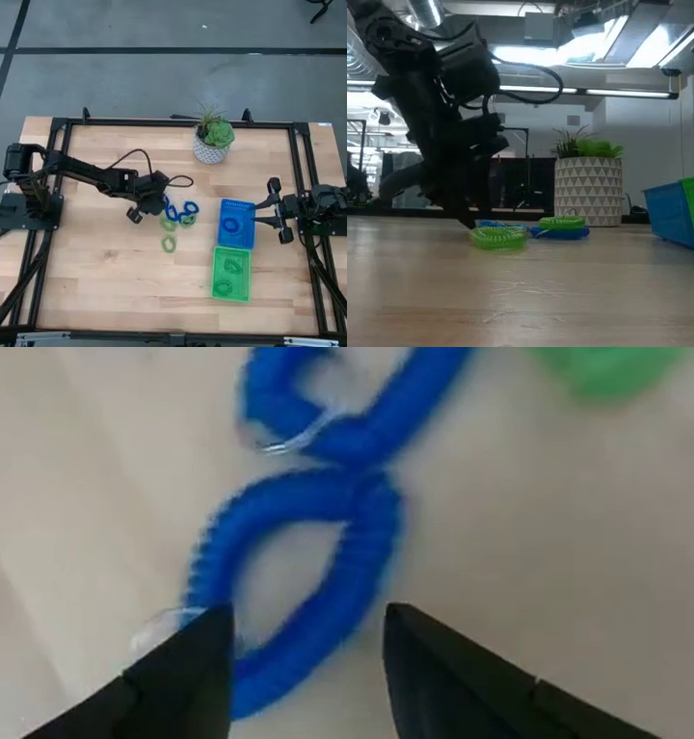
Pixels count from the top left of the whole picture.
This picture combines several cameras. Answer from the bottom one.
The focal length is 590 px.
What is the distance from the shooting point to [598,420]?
4.22 inches

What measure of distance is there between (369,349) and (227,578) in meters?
0.054

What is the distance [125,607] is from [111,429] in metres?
0.042

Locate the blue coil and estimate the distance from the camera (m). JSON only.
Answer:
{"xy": [253, 671], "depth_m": 0.117}

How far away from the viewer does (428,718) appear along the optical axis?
0.089 metres

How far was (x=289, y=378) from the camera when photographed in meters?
0.112

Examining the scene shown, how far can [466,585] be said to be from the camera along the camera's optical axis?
113 millimetres

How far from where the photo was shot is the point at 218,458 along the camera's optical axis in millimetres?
125

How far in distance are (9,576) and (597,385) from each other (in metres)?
0.140

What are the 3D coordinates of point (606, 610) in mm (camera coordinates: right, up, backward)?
(44, -12, -108)

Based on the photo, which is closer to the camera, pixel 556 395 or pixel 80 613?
pixel 556 395

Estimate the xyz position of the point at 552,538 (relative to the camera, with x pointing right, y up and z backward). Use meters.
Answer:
(0.035, 0.001, -0.109)

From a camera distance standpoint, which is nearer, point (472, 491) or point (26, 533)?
point (472, 491)

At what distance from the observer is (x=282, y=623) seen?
122 mm

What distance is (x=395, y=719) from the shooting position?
0.102 m

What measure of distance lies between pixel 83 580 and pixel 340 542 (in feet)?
0.221

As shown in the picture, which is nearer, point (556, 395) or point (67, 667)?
point (556, 395)

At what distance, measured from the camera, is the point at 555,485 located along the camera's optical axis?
10.9 cm
